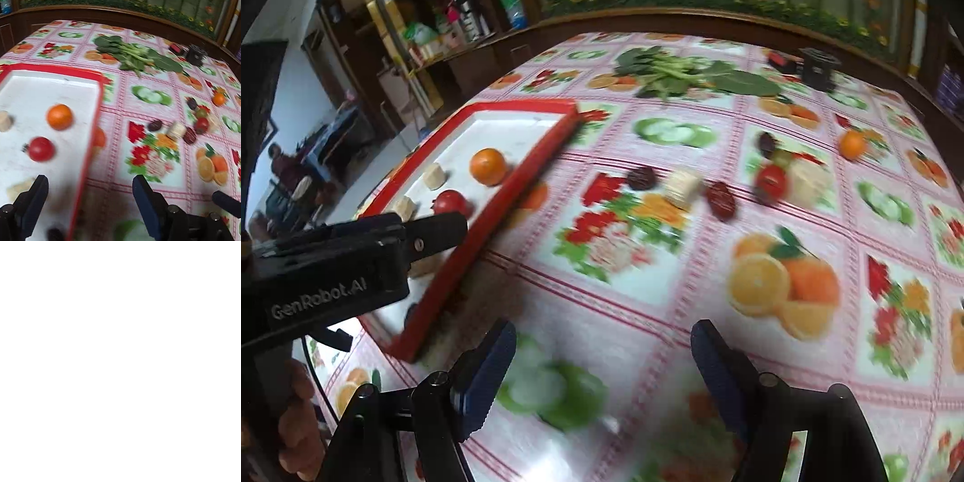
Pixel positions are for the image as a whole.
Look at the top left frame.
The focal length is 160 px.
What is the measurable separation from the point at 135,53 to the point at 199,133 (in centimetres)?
25.0

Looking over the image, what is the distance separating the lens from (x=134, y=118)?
25.5cm

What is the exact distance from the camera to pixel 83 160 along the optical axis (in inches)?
7.42

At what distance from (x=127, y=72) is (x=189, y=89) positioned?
0.532ft

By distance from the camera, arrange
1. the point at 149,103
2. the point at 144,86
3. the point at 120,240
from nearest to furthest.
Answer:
the point at 120,240, the point at 149,103, the point at 144,86

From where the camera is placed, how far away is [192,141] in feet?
0.79

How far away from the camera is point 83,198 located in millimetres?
160

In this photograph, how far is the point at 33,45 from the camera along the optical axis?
1.167ft

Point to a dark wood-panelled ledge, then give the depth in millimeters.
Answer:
(117,12), 967 millimeters

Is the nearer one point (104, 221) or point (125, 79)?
point (104, 221)

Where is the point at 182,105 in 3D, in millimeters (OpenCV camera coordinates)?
(133, -33, 309)

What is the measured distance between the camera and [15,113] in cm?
20.7

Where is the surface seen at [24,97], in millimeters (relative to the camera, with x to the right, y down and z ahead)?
(-166, -45, 232)

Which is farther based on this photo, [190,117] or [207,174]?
[190,117]

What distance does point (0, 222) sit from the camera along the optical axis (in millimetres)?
45

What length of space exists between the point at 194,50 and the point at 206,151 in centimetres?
35.9

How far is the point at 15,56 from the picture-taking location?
1.013 ft

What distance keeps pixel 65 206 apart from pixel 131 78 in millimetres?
270
